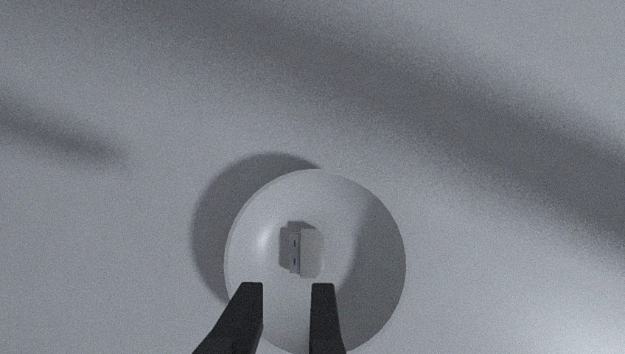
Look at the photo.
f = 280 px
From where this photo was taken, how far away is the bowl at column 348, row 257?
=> From the viewpoint of this photo, the bowl at column 348, row 257 is 221 mm away.
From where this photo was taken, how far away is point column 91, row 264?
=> From the viewpoint of this photo, point column 91, row 264 is 228 mm away.
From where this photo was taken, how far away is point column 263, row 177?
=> From the viewpoint of this photo, point column 263, row 177 is 237 mm away.
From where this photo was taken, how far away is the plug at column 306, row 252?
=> From the viewpoint of this photo, the plug at column 306, row 252 is 213 mm away.
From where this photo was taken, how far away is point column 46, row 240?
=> From the viewpoint of this photo, point column 46, row 240 is 232 mm away.
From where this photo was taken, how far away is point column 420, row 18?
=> From the viewpoint of this photo, point column 420, row 18 is 256 mm away.
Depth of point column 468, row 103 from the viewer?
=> Point column 468, row 103 appears at a camera distance of 243 mm.
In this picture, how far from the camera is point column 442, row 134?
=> Point column 442, row 134 has a depth from the camera of 239 mm.
